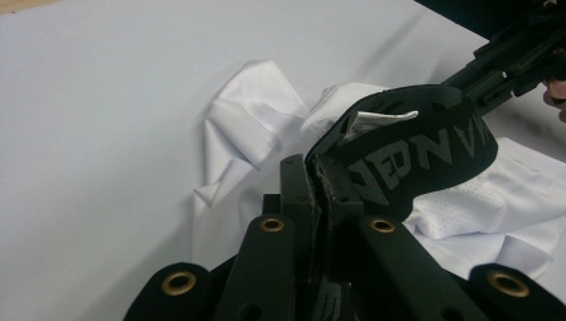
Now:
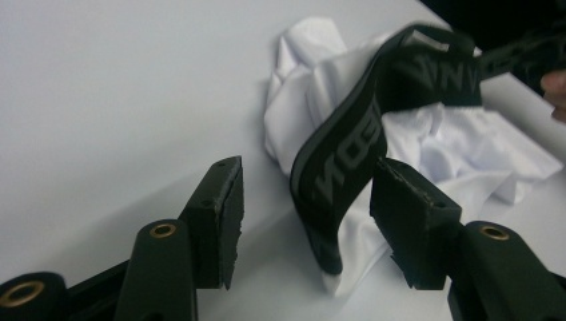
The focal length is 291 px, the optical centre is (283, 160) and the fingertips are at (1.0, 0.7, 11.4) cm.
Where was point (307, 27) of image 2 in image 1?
[241, 85]
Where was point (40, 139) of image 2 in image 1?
out of view
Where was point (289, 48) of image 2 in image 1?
[217, 134]
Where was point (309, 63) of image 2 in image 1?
[247, 155]
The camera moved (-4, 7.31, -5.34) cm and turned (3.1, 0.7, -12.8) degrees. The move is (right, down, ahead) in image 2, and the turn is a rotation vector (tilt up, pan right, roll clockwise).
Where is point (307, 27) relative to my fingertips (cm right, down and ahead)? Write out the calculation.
In image 1: (241, 85)
Lens distortion: small
Corrected for the turn = (241, 85) rotated by (-3.1, -0.7, 12.8) degrees = (254, 94)
Shift in y = 94 - 27 = 67 px
Pixels from centre = 94 - 160 = -66 px
Depth = (focal length * move down - pixels from centre * move ahead) / shift = (291 * 7.31 - (-66) * (-5.34)) / 67 = (2127.21 - 352.44) / 67 = 1774.77 / 67 = 26.5 cm
Right of the camera ~ 2.3 cm
Down from the camera ~ -12.3 cm
Offset = (right, down, depth) - fingertips = (2.3, -12.3, 26.5) - (1.0, 0.7, 11.4) = (1.3, -13.0, 15.1) cm
Between the fingers? no
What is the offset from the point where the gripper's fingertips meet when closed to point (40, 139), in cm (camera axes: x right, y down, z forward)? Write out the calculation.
In image 1: out of view, so can't triangulate
Estimated depth ~ 12.8 cm
Right of the camera = (x - centre x) * depth / focal length = (40 - 283) * 12.8 / 291 = -10.7 cm
Down from the camera = (y - centre y) * depth / focal length = (139 - 160) * 12.8 / 291 = -0.9 cm
Offset = (right, down, depth) - fingertips = (-10.7, -0.9, 12.8) - (1.0, 0.7, 11.4) = (-11.7, -1.6, 1.4) cm
Between the fingers? no
